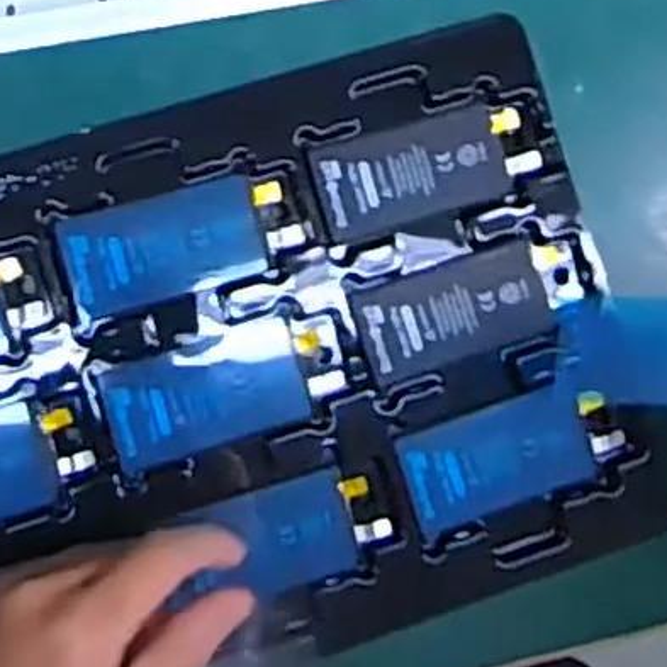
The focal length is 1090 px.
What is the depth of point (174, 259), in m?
0.446
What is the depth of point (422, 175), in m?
0.461
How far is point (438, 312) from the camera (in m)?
0.458
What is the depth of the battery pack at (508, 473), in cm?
45.8
